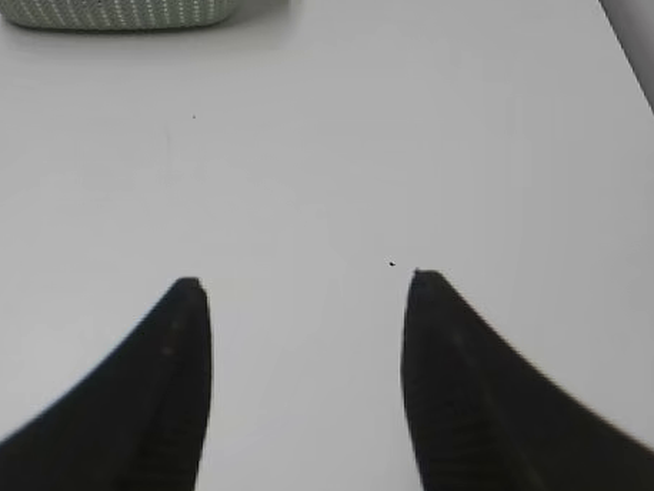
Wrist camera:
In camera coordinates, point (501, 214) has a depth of 41 centimetres.
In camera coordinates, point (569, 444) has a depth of 7 centimetres.
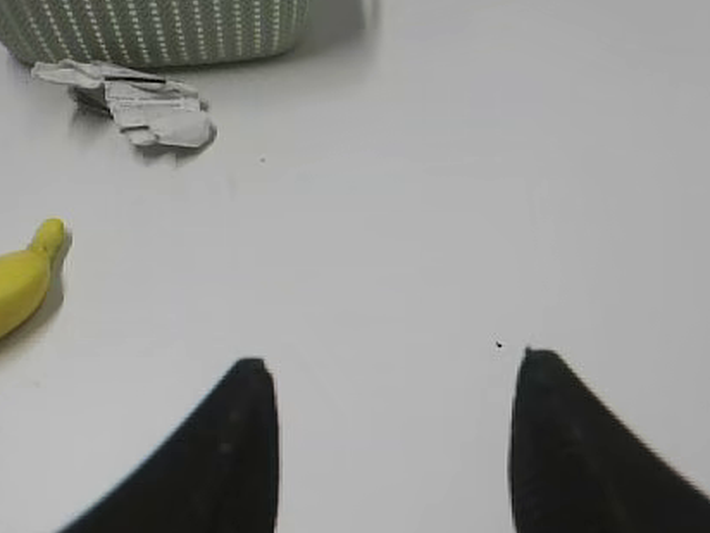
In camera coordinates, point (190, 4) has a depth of 45 centimetres.
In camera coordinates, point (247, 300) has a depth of 40 centimetres.
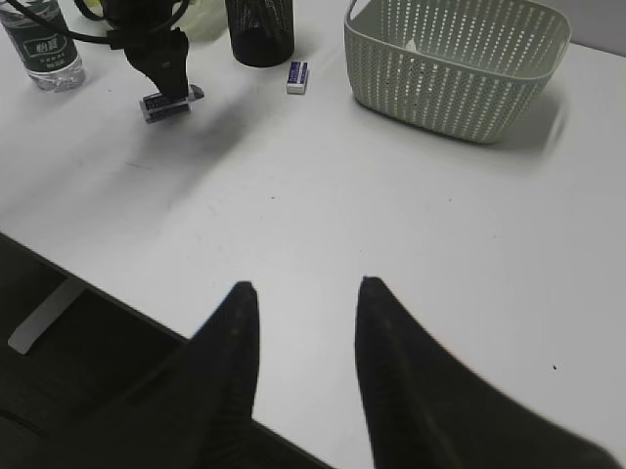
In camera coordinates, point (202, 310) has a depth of 37 centimetres.
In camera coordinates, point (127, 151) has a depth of 48 centimetres.
